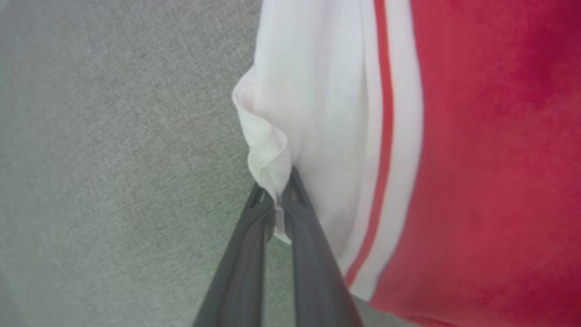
Camera distance of the point at column 131, row 143 in centimetres? Digits only.
11.6

How far away from the viewer does the point at column 67, row 209 sit in centimetres? Digits only.
13.6

The point at column 59, row 232 is how far from the point at column 86, row 77 in centimetres? Digits only.
10.5

Please verify whether the lens is less than 5 centimetres from the point at column 59, row 14. Answer yes or no.
No

